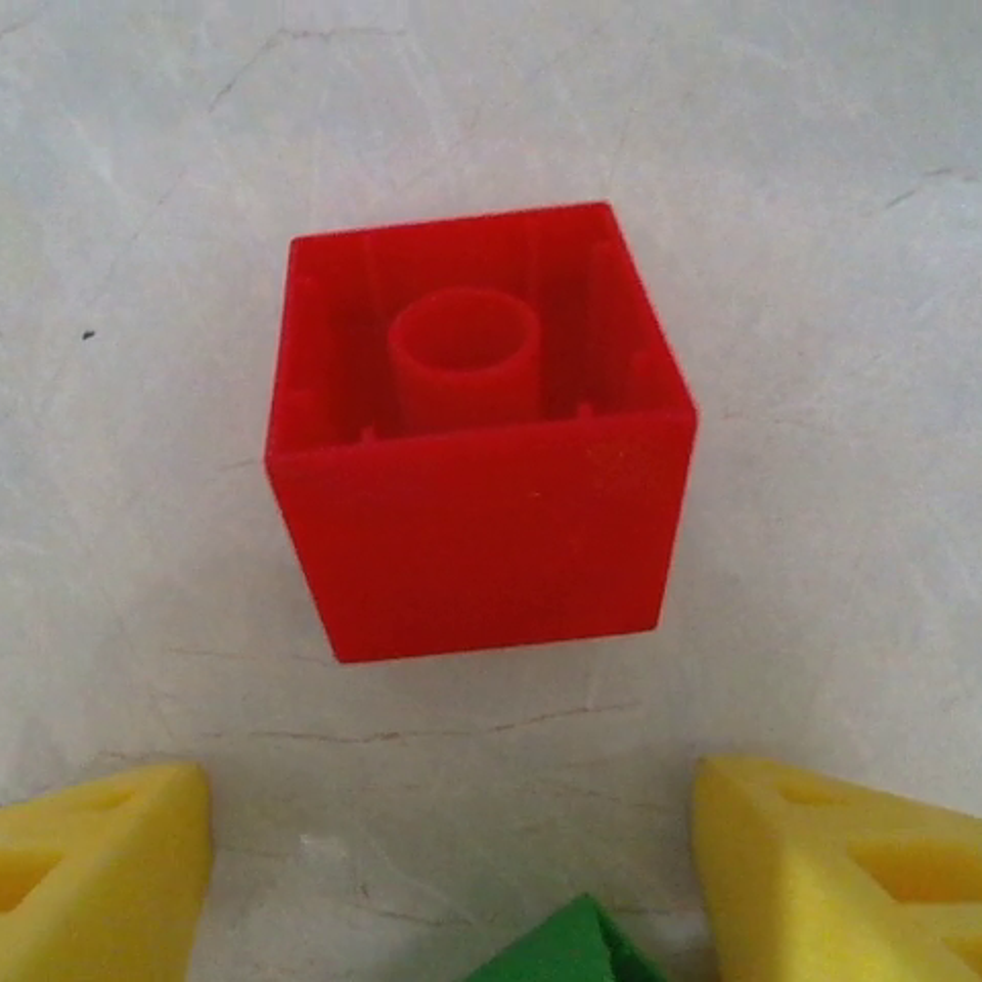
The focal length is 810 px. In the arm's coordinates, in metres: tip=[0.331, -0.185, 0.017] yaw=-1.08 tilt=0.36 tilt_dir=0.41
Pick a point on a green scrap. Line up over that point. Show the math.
Green scrap: pixel (588, 944)
Where the gripper would land: (449, 797)
Gap right in the image ≈ 0.014 m
Gap up in the image ≈ -0.013 m
Image right, in the arm's axes = (cos(yaw), sin(yaw)) = (cos(-1.08), sin(-1.08)) = (0.471, -0.882)
Image up, in the arm's axes = (-sin(yaw), cos(yaw)) = (0.882, 0.471)
Move = gap right × image right + gap up × image up = 0.014 × (0.471, -0.882) + (-0.013) × (0.882, 0.471) = (-0.005, -0.018) m
Target = tip + move = (0.331, -0.185) + (-0.005, -0.018) = (0.326, -0.203) m
Length of the move = √((-0.005)² + (-0.018)²) = 0.019 m
Already lined up (within 0.02 m)? 0.019 < 0.02, so yes
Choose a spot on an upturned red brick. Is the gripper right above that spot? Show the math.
Upturned red brick: pixel (481, 492)
Where the gripper would land: (449, 797)
Gap right in the image ≈ 0.002 m
Gap up in the image ≈ 0.038 m
Image right, in the arm's axes = (cos(yaw), sin(yaw)) = (cos(-1.08), sin(-1.08)) = (0.471, -0.882)
Image up, in the arm's axes = (-sin(yaw), cos(yaw)) = (0.882, 0.471)
Move = gap right × image right + gap up × image up = 0.002 × (0.471, -0.882) + 0.038 × (0.882, 0.471) = (0.034, 0.016) m
Target = tip + move = (0.331, -0.185) + (0.034, 0.016) = (0.365, -0.169) m
Length of the move = √(0.034² + 0.016²) = 0.038 m
Lined up (within 0.02 m)? 0.038 ≥ 0.02, so no
